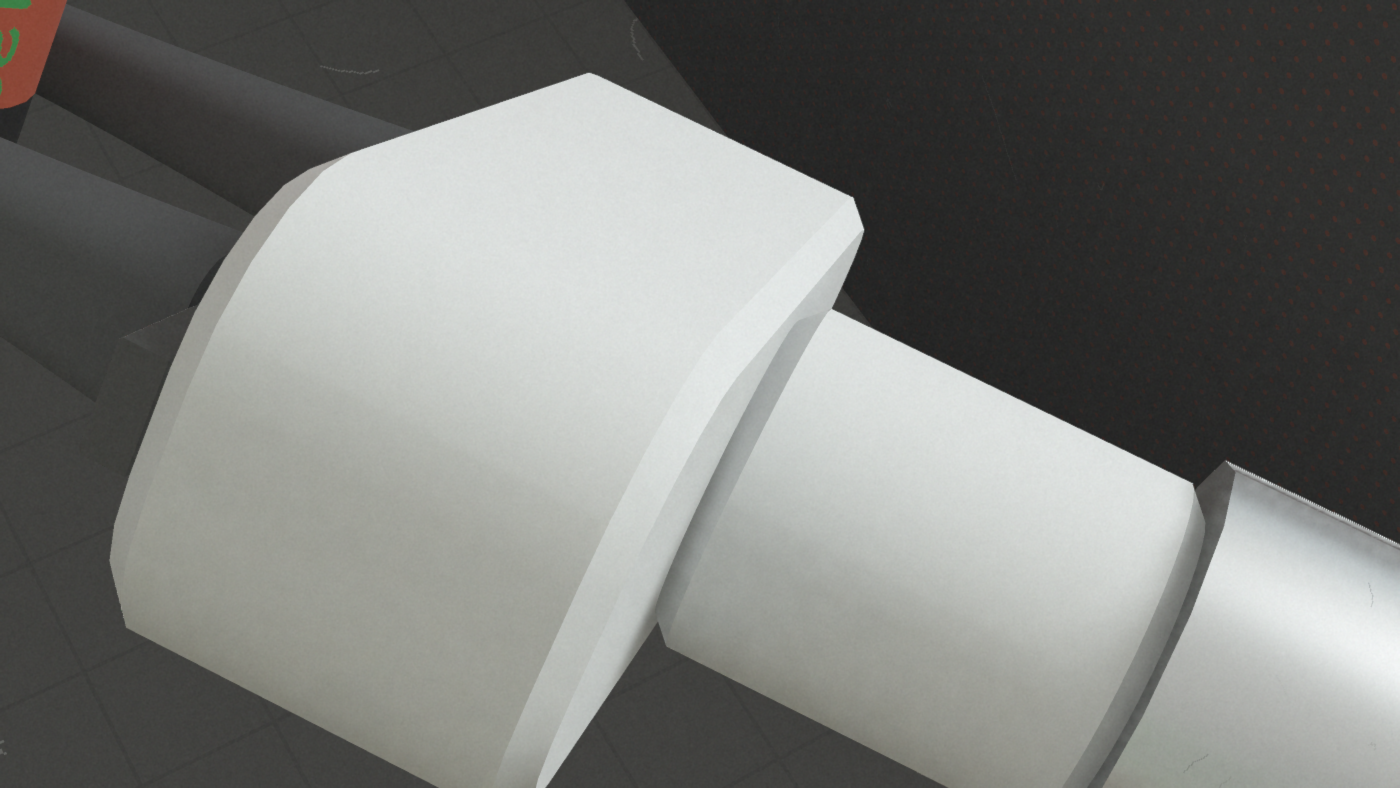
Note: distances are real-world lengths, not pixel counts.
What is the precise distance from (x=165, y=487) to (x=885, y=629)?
8.3 cm

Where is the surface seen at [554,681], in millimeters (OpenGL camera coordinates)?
(-14, -27, -207)

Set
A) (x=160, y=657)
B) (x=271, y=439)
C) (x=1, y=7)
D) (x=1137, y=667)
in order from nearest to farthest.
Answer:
(x=271, y=439) → (x=1137, y=667) → (x=1, y=7) → (x=160, y=657)

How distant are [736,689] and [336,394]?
1.485 feet

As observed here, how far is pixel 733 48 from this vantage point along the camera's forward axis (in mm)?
1226

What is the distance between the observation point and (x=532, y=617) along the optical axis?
0.20m

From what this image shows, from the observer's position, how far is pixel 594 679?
226mm

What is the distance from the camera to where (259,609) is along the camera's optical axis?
211 millimetres

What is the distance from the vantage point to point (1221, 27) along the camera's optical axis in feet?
2.76

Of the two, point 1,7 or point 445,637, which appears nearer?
point 445,637

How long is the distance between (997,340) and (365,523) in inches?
35.82

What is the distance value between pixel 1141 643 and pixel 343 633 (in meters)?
0.09

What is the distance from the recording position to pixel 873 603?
0.813 feet

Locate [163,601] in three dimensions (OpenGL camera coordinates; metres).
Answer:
(-0.052, -0.020, -0.215)

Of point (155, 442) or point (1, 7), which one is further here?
point (1, 7)

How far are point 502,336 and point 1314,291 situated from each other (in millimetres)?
701

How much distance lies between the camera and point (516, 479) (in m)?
0.20

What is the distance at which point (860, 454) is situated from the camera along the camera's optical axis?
0.25 meters

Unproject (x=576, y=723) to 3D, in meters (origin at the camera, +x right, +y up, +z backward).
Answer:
(-0.013, -0.034, -0.230)

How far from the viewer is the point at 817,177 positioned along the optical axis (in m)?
1.20

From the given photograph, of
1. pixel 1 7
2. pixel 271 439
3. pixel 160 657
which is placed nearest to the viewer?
pixel 271 439
